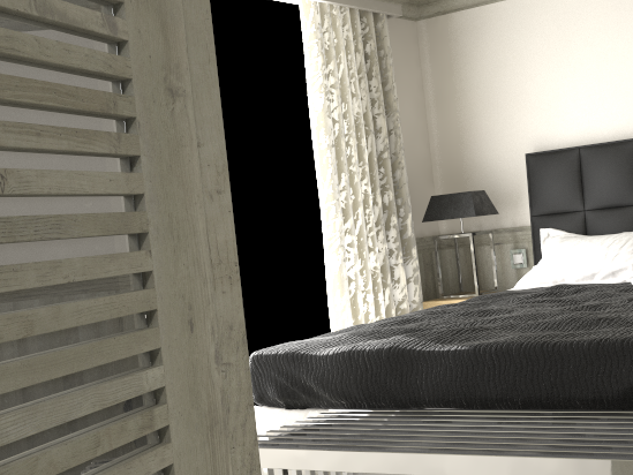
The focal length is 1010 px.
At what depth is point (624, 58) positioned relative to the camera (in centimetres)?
617

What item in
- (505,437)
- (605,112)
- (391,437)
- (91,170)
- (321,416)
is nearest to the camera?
(91,170)

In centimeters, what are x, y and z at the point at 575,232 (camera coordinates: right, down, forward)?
(166, -3, 633)

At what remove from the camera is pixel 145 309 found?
1.77 meters

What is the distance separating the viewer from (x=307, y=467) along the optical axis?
132 inches

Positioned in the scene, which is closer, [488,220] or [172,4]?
[172,4]

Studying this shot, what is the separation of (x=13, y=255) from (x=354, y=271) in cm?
483

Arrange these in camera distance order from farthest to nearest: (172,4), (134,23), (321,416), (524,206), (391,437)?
(524,206) > (321,416) > (391,437) > (172,4) > (134,23)

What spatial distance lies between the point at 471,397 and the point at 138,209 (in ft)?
7.08

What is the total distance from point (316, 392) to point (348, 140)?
2.52 m

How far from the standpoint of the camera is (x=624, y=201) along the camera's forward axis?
611cm

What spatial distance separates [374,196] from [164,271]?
4.72m

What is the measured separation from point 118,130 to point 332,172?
14.5 ft

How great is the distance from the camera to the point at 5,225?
4.80 ft

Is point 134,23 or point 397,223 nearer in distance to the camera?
point 134,23

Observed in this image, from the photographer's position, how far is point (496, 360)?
3.59 meters

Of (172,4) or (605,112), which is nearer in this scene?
(172,4)

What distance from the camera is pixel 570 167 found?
250 inches

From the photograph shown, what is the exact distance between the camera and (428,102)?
7.19 meters

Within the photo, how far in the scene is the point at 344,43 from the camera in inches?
251

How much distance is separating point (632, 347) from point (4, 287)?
232 centimetres

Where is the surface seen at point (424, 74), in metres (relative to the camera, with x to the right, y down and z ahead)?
(0.77, -1.17, 7.19)

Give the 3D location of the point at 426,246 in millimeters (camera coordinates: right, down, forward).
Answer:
(765, 62, 7067)
